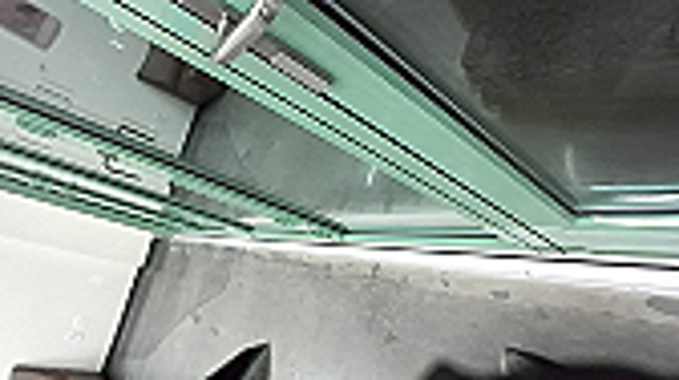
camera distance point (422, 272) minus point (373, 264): -23 cm
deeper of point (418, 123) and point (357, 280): Point (357, 280)
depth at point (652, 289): 87 cm
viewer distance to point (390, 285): 152 cm
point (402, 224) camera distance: 143 cm
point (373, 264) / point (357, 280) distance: 12 cm
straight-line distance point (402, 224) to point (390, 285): 28 cm
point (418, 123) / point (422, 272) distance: 101 cm
